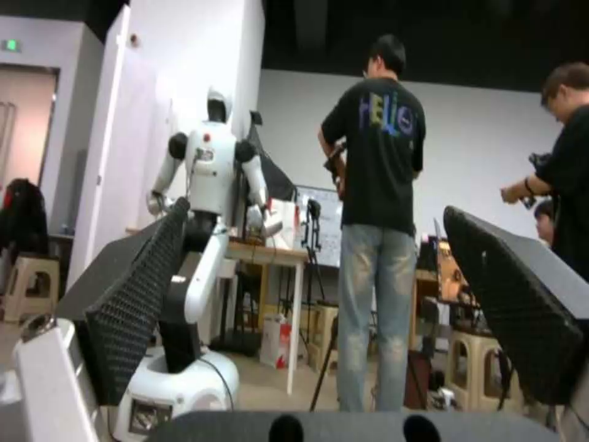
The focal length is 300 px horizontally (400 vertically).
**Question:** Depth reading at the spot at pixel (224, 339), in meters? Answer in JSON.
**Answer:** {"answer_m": 2.47}

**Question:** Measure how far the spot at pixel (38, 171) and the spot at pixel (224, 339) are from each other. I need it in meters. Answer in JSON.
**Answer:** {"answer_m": 3.52}

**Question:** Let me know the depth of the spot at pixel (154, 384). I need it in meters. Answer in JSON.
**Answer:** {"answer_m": 1.16}

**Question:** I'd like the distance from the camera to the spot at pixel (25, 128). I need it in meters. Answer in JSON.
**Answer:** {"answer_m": 4.08}

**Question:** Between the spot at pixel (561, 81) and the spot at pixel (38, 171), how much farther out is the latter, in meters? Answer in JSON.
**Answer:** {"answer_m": 2.53}

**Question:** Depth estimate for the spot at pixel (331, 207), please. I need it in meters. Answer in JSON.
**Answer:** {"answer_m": 3.67}

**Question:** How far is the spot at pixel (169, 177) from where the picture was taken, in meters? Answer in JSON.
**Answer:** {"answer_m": 1.69}

